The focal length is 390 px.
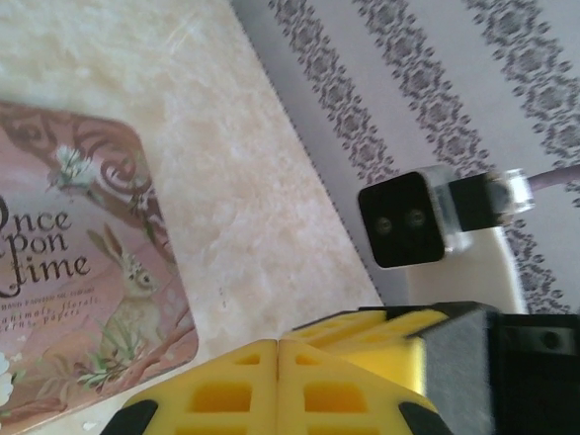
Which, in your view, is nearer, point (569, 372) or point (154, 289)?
point (569, 372)

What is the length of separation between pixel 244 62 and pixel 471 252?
55.9cm

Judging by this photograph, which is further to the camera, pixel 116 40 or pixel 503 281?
pixel 116 40

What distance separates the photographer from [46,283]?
0.20 m

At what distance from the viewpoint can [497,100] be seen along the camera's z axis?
0.58 m

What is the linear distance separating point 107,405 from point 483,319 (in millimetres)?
264

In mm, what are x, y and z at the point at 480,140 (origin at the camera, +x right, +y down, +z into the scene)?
(291, -117, 603)

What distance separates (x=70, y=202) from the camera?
226 millimetres

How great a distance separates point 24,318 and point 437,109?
0.61 meters

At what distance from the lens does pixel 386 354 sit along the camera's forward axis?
109mm

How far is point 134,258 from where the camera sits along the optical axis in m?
0.24

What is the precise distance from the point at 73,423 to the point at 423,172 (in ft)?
0.89

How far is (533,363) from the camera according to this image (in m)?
0.14

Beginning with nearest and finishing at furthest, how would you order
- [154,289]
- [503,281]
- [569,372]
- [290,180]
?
[569,372], [503,281], [154,289], [290,180]

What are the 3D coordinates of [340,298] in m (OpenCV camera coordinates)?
(0.073, 0.118, 0.572)

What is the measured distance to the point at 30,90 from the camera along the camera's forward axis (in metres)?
0.33

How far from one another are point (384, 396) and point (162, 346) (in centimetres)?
19.9

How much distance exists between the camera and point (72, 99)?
0.35m

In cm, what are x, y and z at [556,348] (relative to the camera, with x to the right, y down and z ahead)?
(9.2, 4.5, 13.6)

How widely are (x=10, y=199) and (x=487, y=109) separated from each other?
61.0cm

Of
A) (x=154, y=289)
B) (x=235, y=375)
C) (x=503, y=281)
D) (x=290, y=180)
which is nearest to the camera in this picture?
(x=235, y=375)

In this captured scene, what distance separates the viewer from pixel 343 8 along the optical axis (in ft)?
2.16

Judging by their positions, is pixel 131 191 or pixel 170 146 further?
pixel 170 146
